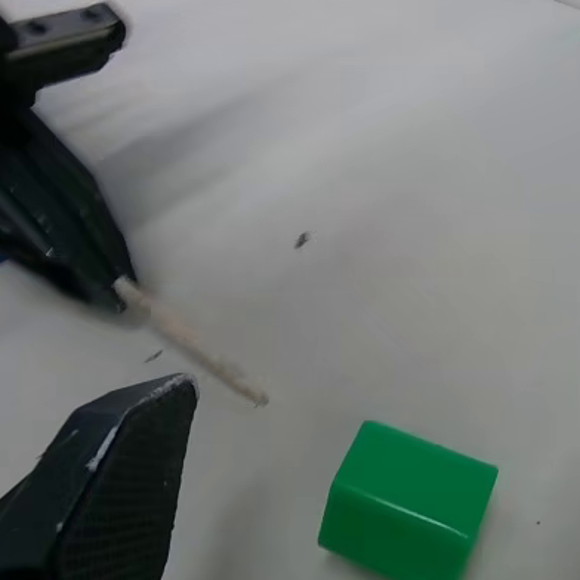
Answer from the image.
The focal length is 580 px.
Operator: How much is the width of the block?
[1] 6 cm
[2] 3 cm
Robot: [2] 3 cm
Operator: What's the z-distance of the block from the camera?
[1] 11 cm
[2] 3 cm
[3] 6 cm
Robot: [1] 11 cm
